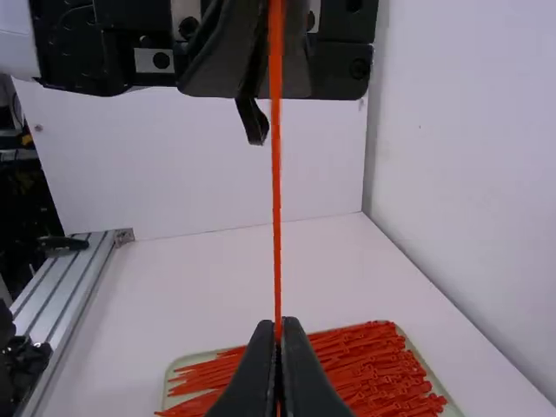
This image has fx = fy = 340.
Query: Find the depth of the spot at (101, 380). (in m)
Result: About 0.488 metres.
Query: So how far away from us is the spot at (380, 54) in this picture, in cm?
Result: Roughly 82.8 centimetres.
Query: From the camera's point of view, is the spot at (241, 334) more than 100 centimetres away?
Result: no
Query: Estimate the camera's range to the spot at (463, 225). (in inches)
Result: It's 23.7 inches away.
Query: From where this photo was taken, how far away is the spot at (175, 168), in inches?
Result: Estimated at 31.5 inches.
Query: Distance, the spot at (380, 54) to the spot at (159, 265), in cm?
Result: It comes to 72.2 centimetres.
